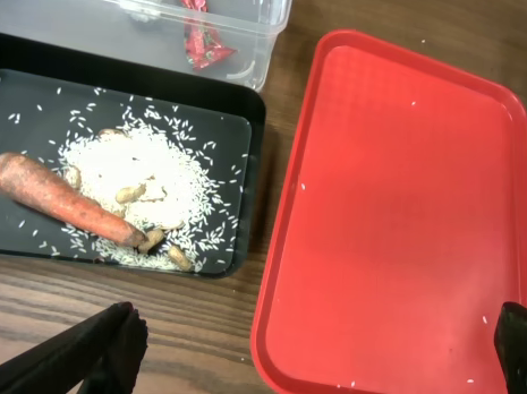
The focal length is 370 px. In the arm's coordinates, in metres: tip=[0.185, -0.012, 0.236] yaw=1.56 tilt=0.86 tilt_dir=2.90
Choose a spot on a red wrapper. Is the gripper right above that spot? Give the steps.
Red wrapper: at (202, 37)
Spot straight below the gripper: (243, 329)
Error right in the image ≈ -0.062 m
Error up in the image ≈ 0.243 m
Image right, in the arm's axes = (cos(yaw), sin(yaw)) = (cos(1.56), sin(1.56)) = (0.011, 1.000)
Image up, in the arm's axes = (-sin(yaw), cos(yaw)) = (-1.000, 0.011)
Move = error right · image right + error up · image up = -0.062 · (0.011, 1.000) + 0.243 · (-1.000, 0.011) = (-0.244, -0.059) m
Target = tip + move = (0.185, -0.012) + (-0.244, -0.059) = (-0.059, -0.071) m
Length of the move = √((-0.244)² + (-0.059)²) = 0.251 m
Lined up (within 0.02 m)? 0.251 ≥ 0.02, so no
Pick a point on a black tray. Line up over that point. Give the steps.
Black tray: at (3, 54)
Spot straight below the gripper: (243, 329)
Error right in the image ≈ -0.231 m
Error up in the image ≈ 0.227 m
Image right, in the arm's axes = (cos(yaw), sin(yaw)) = (cos(1.56), sin(1.56)) = (0.011, 1.000)
Image up, in the arm's axes = (-sin(yaw), cos(yaw)) = (-1.000, 0.011)
Move = error right · image right + error up · image up = -0.231 · (0.011, 1.000) + 0.227 · (-1.000, 0.011) = (-0.230, -0.229) m
Target = tip + move = (0.185, -0.012) + (-0.230, -0.229) = (-0.045, -0.241) m
Length of the move = √((-0.230)² + (-0.229)²) = 0.325 m
Lined up to begin with (within 0.02 m)? 0.325 ≥ 0.02, so no
